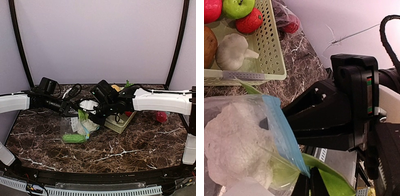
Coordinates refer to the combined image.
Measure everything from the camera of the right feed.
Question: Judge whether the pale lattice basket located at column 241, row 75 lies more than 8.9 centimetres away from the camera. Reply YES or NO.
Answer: YES.

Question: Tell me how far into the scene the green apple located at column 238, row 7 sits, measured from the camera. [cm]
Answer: Somewhere near 21.7 centimetres.

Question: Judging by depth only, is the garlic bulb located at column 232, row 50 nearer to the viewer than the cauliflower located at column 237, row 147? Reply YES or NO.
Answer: NO.

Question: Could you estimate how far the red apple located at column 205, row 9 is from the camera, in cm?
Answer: Roughly 17.4 centimetres.

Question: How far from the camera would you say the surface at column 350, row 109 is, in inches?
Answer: That's 4.0 inches.

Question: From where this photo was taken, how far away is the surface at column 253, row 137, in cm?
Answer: The camera is 10.8 centimetres from the surface at column 253, row 137.

